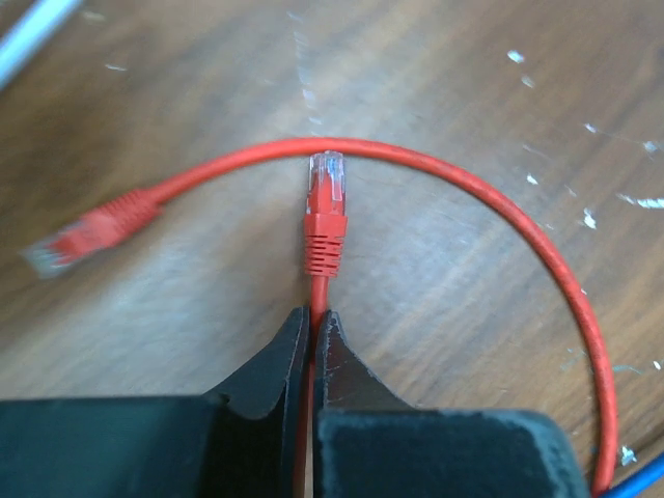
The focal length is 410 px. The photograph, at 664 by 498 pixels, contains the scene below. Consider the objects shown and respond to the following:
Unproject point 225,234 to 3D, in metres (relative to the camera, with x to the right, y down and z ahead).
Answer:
(-0.042, -0.006, 0.150)

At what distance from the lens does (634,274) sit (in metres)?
0.170

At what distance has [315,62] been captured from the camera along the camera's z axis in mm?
147

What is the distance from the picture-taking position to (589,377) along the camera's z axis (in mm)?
173

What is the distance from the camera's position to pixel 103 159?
0.143m

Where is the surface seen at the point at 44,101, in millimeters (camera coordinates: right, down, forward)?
(-103, -53, 139)

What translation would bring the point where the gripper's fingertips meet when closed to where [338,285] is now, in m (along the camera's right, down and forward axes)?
(0.008, -0.011, 0.009)

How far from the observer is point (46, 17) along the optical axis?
0.124m

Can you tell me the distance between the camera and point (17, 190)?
14.1cm

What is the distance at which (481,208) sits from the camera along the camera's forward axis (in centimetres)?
16.0

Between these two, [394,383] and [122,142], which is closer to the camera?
[122,142]

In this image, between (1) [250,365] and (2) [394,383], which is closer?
(1) [250,365]

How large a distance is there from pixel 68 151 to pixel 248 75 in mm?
69

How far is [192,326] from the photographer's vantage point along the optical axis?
0.152 metres

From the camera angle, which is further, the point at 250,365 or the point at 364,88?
the point at 364,88

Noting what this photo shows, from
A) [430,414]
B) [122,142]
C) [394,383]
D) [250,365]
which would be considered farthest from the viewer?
[394,383]

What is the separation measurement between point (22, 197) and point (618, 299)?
0.237m

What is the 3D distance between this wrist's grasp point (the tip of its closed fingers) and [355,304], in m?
0.018

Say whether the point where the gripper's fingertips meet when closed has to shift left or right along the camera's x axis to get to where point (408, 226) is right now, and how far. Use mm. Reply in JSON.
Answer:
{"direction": "right", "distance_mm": 35}

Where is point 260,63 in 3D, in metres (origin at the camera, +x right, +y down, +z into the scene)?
(-0.028, -0.068, 0.145)

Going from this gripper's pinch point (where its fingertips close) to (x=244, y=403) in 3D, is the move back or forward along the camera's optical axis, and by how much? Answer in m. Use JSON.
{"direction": "back", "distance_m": 0.078}

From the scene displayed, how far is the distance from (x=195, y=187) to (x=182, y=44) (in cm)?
5.0

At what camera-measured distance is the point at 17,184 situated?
0.141 m

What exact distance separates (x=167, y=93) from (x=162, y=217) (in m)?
0.044

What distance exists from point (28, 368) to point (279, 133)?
12.7cm

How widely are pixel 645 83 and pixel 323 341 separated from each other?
6.57 inches

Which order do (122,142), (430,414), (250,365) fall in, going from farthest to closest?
(122,142) > (250,365) > (430,414)
